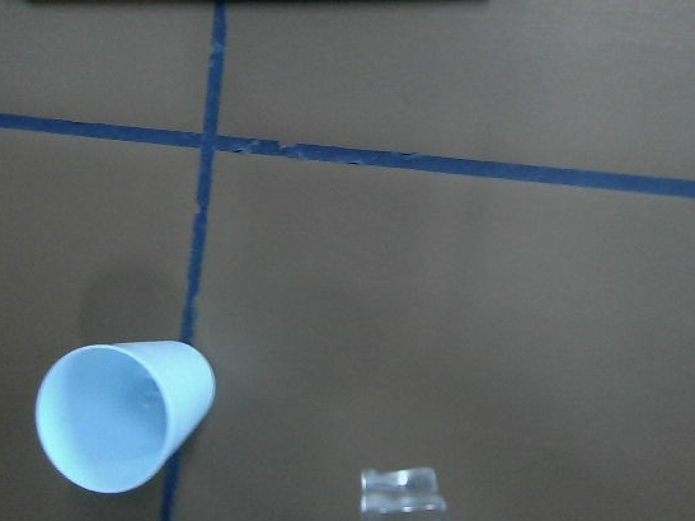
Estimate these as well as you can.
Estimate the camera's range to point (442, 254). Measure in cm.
35.8 centimeters
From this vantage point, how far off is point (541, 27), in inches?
13.6 inches
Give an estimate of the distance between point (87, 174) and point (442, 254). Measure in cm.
24.3 centimeters
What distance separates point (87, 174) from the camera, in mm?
397 millimeters
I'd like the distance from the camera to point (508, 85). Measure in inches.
13.8 inches
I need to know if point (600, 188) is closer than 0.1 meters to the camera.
No
